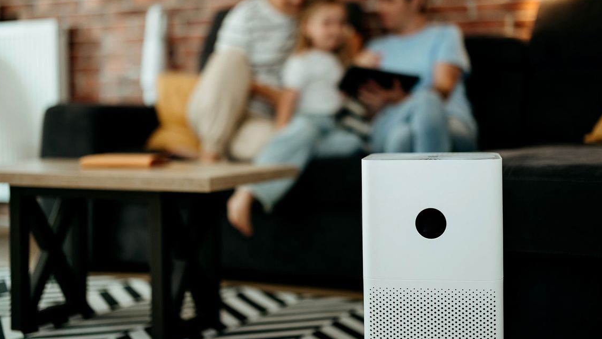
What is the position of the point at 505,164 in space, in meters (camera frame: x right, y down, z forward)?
(0.37, -0.01, 1.14)

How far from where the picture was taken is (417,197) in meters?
0.91

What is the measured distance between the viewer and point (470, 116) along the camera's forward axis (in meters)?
1.95

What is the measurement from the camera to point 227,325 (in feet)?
4.95

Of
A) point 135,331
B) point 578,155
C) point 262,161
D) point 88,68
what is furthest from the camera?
point 88,68

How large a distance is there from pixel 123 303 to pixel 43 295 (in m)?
0.26

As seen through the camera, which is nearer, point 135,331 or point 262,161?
point 135,331

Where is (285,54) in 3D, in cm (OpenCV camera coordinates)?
(-6, -43, 234)

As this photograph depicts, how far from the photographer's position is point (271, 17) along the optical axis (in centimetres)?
233

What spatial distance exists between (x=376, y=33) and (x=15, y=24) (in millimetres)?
1777

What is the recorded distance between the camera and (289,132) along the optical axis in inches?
71.7

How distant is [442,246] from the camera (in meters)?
0.91

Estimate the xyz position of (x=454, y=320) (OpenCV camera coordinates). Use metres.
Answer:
(0.23, 0.22, 0.92)

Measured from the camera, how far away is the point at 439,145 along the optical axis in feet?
5.50

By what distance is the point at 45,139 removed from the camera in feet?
6.61

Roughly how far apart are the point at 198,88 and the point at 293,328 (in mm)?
993

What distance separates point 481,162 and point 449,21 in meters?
1.64

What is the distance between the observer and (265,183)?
5.73 ft

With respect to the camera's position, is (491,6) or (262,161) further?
(491,6)

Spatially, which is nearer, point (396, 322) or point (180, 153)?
point (396, 322)

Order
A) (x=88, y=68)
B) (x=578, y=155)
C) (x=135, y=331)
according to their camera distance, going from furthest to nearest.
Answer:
(x=88, y=68) → (x=135, y=331) → (x=578, y=155)

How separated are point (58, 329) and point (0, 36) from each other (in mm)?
2083

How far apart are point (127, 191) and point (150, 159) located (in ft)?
0.40
